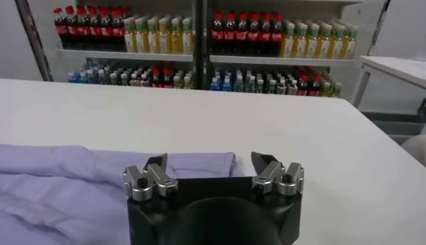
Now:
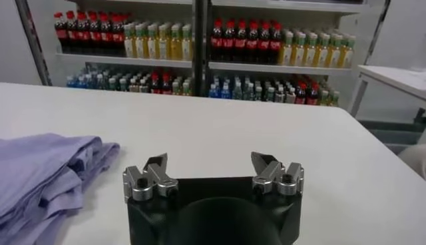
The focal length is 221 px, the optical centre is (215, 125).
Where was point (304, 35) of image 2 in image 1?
[306, 26]
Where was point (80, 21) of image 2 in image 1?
[80, 16]
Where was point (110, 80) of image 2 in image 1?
[111, 75]
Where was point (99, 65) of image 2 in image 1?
[100, 60]
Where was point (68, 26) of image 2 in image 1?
[68, 21]
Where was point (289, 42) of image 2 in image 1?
[290, 33]
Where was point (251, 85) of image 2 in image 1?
[253, 78]
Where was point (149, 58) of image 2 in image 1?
[149, 52]
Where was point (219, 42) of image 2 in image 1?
[220, 35]
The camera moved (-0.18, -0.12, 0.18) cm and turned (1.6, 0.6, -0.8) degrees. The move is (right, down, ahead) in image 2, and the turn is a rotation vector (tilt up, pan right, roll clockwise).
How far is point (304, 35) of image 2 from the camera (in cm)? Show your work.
Match in image 1: (306, 26)
Lens distortion: small
With the camera's turn undone = (306, 26) rotated by (-1.6, -0.6, 0.8) degrees = (304, 35)
Shift in x = 304 - 304 = 0 px, too small to triangulate
Depth ≈ 130.0 cm
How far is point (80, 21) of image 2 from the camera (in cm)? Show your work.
Match in image 1: (80, 16)
Lens distortion: small
With the camera's turn undone = (80, 16) rotated by (-1.6, -0.6, 0.8) degrees = (80, 21)
Shift in x = 80 - 80 = 0 px, too small to triangulate
Depth ≈ 133.6 cm
